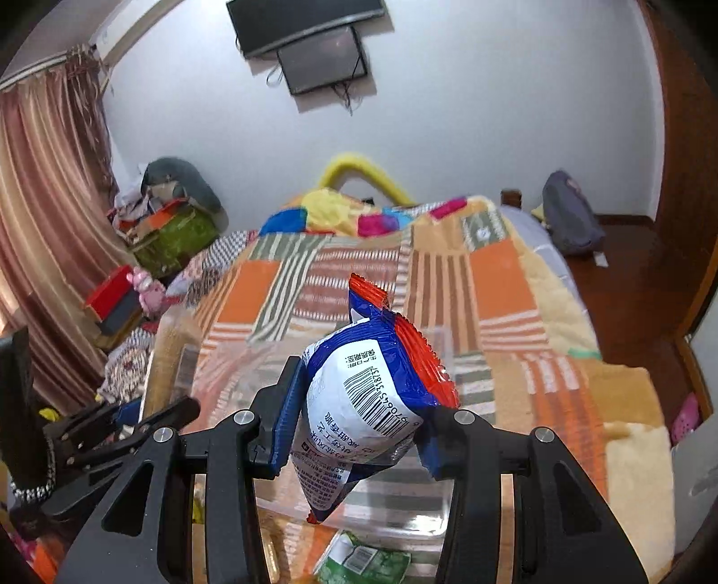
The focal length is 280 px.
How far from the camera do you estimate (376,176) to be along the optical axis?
1358 millimetres

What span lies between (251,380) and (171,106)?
5.994ft

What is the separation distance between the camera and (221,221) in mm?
1690

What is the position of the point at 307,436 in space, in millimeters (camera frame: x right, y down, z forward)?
(-17, 54, 97)

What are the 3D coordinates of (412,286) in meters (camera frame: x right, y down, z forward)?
(0.111, -0.021, 0.494)

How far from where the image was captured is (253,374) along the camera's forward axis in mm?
358

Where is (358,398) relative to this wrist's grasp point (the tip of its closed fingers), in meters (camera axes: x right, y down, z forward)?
(0.001, -0.004, -0.044)

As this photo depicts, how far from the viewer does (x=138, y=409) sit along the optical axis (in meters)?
0.151

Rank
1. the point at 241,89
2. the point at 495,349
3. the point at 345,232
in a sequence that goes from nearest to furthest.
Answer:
1. the point at 495,349
2. the point at 345,232
3. the point at 241,89

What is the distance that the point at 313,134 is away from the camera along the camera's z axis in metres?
1.262

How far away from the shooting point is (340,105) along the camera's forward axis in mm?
1140

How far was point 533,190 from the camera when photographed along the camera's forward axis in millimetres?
1220

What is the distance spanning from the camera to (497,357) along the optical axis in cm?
25.6

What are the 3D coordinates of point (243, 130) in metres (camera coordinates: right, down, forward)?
(-0.599, -0.936, 1.269)

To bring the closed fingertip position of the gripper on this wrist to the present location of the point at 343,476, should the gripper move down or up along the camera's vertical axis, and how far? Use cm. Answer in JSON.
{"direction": "down", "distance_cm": 3.7}

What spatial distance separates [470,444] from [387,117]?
4.708 ft

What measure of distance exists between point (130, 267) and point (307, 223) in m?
0.858

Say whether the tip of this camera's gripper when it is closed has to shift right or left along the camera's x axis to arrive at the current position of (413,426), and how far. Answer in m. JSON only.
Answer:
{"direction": "right", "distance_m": 0.020}

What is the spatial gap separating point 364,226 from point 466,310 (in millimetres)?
381

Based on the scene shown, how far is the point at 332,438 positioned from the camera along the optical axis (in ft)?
0.293

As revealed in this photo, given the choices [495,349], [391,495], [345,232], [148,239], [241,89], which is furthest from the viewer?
[148,239]

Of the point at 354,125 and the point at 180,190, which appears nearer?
the point at 354,125

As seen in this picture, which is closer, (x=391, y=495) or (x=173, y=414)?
(x=173, y=414)

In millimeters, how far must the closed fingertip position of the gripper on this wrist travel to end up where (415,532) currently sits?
148

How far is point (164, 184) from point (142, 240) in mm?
380

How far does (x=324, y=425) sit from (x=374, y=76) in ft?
4.718

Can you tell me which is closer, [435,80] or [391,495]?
[391,495]
